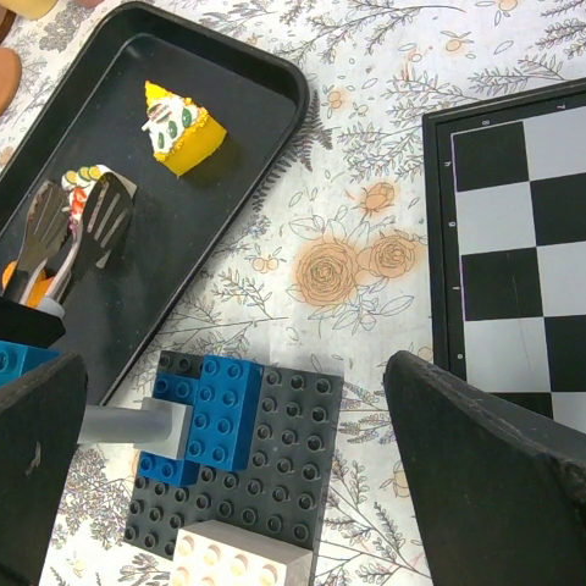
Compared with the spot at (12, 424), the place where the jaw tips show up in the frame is higher.
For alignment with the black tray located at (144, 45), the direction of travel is left.
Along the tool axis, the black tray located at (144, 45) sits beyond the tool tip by 38 centimeters.
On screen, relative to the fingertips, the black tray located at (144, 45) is higher.
